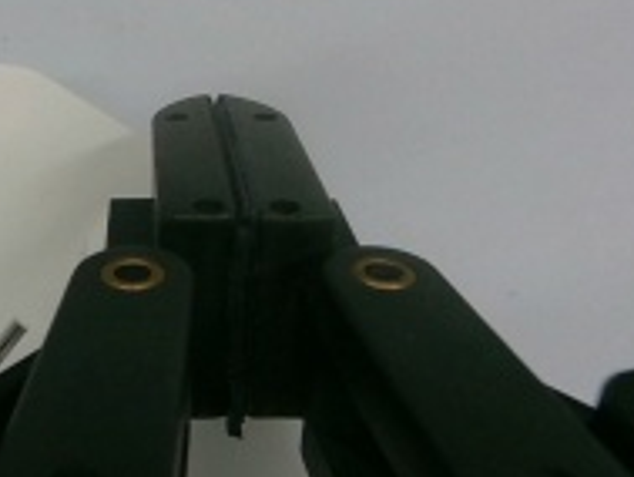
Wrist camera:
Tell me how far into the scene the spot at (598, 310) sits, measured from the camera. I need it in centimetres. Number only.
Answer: 15.2
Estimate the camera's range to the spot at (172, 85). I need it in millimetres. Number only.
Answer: 156
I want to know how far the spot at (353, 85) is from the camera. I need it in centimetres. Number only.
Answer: 16.3
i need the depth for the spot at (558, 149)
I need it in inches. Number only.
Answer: 6.5
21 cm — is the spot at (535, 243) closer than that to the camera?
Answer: Yes.
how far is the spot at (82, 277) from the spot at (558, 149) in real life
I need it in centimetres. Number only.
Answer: 11.8
